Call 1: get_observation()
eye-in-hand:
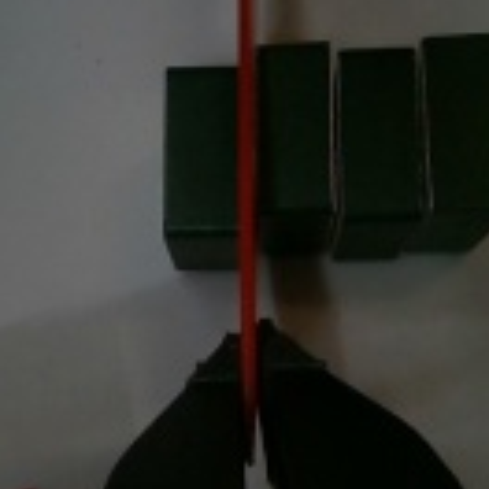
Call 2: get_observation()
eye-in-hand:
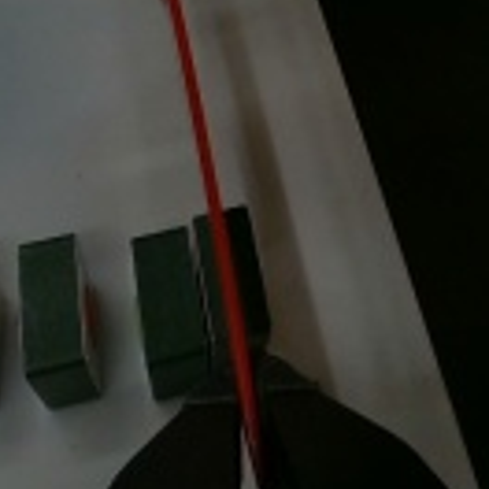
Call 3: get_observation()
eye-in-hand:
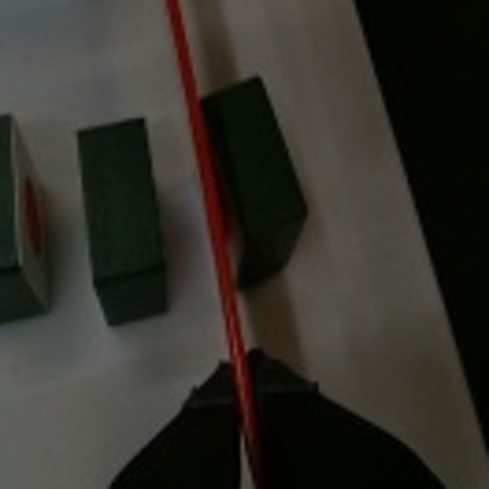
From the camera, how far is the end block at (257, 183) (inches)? 5.9
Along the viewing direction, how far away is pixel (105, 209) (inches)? 5.7
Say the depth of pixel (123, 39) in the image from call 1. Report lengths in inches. 7.5
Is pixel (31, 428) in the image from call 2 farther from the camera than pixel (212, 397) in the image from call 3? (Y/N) Y
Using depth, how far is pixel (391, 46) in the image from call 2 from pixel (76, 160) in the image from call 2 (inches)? 5.8
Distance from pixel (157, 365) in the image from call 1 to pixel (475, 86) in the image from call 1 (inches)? 4.0
